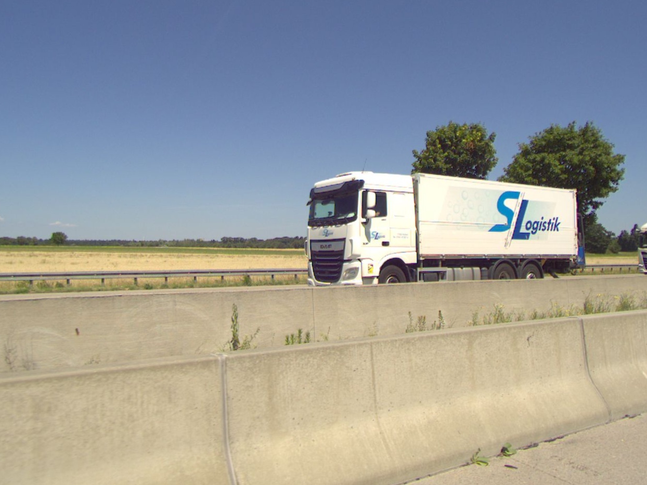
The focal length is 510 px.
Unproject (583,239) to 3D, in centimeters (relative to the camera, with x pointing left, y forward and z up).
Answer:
(-958, 1997, 11)

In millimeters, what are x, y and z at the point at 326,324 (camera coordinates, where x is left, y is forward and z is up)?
(-31, 5925, -906)

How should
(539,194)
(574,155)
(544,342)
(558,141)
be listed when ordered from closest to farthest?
(544,342), (539,194), (574,155), (558,141)

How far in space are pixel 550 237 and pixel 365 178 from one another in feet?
24.2

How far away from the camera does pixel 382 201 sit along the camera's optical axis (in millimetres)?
17351

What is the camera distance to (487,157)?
36663 millimetres

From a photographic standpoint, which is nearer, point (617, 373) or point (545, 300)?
point (617, 373)

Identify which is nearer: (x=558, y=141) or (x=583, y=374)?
(x=583, y=374)

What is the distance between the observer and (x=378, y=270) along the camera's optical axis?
1509 cm

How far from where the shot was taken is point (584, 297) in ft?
29.4

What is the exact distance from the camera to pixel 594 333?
16.5 ft

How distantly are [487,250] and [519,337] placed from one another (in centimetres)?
1293

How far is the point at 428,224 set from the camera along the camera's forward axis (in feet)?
50.3

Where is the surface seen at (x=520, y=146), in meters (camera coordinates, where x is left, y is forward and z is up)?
(-16.45, 44.65, 7.79)

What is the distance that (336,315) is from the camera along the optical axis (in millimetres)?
6028

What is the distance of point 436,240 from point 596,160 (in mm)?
31922

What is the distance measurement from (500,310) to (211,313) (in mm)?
4259

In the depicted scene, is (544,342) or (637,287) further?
(637,287)

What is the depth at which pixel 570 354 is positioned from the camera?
471 centimetres

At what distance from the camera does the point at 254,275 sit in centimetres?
2769

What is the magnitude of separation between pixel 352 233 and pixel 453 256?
3095 mm

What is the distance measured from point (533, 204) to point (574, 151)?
2637cm

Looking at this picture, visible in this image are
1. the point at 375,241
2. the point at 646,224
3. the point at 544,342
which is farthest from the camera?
the point at 646,224
